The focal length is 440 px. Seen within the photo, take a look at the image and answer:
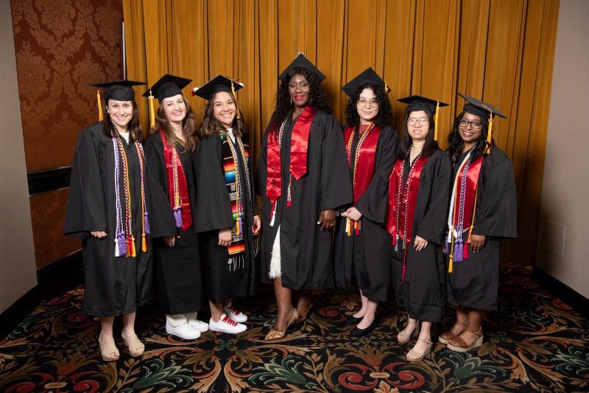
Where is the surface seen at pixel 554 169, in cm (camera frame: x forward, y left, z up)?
(386, -226, 24)

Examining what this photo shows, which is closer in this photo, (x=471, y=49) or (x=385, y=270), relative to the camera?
(x=385, y=270)

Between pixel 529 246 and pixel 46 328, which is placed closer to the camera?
pixel 46 328

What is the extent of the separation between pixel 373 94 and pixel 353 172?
0.52 meters

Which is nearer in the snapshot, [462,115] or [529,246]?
[462,115]

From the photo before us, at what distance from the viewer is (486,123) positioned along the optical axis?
8.68 ft

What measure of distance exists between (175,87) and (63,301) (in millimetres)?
2044

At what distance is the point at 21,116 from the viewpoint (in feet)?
10.9

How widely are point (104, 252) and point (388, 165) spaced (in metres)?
1.81

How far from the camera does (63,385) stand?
2457 mm

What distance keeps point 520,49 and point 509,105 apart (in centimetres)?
48

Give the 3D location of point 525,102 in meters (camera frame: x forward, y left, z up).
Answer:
(4.00, -2.07, 0.85)

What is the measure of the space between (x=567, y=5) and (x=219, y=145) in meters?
3.10

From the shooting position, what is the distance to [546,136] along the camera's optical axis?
13.1 feet

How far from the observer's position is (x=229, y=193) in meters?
2.88

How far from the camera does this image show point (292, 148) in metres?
2.87

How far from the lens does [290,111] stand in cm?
302

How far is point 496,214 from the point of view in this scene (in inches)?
101

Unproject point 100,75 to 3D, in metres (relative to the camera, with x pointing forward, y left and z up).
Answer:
(4.05, 1.77, 1.10)

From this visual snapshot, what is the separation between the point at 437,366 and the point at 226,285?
1418 millimetres

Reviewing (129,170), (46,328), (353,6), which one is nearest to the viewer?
(129,170)

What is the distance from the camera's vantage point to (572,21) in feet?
11.8

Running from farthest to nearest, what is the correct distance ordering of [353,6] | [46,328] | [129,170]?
[353,6] → [46,328] → [129,170]
